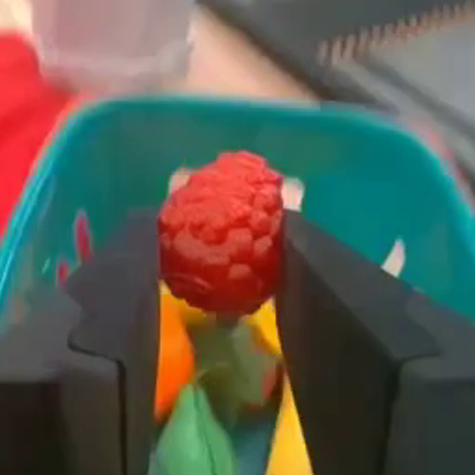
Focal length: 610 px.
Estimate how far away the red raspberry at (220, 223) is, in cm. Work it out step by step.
True span ≈ 2.7 cm
Opposite edges: (220, 155), (220, 313)
Span in pixels = 313 - 155 = 158 px
Depth = focal length × true span / span in pixels = 610 × 2.7 / 158 = 10.4 cm
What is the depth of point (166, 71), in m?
0.451
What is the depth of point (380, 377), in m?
0.064
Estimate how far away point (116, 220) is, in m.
0.301
